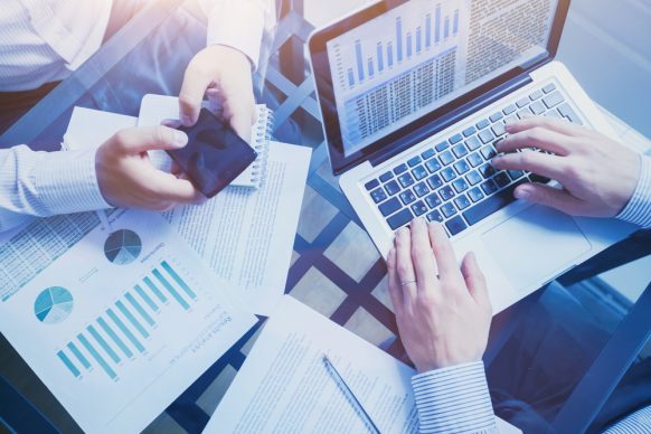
Relative to the camera, the laptop keyboard sits at a depth of 34 inches.
From the viewpoint of this photo, the laptop hinge is 35 inches away.
From the viewpoint of this photo, the black smartphone at (213, 154) is 32 inches away.
Seen from the camera, the spiral notebook lies at a depth of 34 inches.
